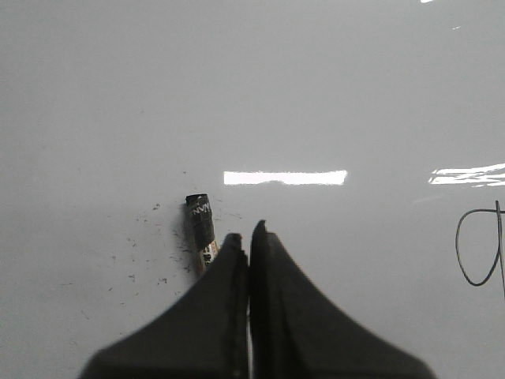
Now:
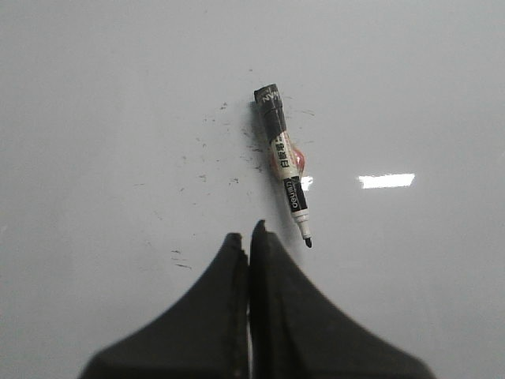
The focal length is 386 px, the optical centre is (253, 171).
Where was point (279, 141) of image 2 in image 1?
[207, 252]
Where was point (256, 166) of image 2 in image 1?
[185, 267]
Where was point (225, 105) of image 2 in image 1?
[157, 206]
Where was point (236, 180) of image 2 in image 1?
[164, 280]
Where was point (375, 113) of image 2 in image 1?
[297, 219]
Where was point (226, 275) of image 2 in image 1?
on the gripper
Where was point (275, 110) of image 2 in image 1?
[205, 223]
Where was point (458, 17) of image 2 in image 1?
[372, 135]
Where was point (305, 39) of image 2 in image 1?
[237, 146]
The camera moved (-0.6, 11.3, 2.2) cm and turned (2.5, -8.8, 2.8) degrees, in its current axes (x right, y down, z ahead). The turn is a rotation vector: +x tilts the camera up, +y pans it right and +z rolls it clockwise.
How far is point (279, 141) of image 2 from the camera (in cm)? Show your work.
In image 1: (207, 252)
Lens distortion: small
Without the rotation = (207, 252) rotated by (-2.5, 8.8, -2.8) degrees = (271, 270)
Shift in y = 270 - 141 = 129 px
Pixels from centre = 270 - 171 = 99 px
Depth = (focal length × move down - pixels from centre × move ahead) / shift = (386 × 11.3 - 99 × 2.2) / 129 = (4361.8 - 217.8) / 129 = 4144 / 129 = 32.1 cm
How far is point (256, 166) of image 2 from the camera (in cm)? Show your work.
In image 1: (185, 267)
Lens distortion: small
Without the rotation = (185, 267) rotated by (-2.5, 8.8, -2.8) degrees = (250, 285)
Shift in y = 285 - 166 = 119 px
Pixels from centre = 285 - 171 = 114 px
Depth = (focal length × move down - pixels from centre × move ahead) / shift = (386 × 11.3 - 114 × 2.2) / 119 = (4361.8 - 250.8) / 119 = 4111 / 119 = 34.5 cm
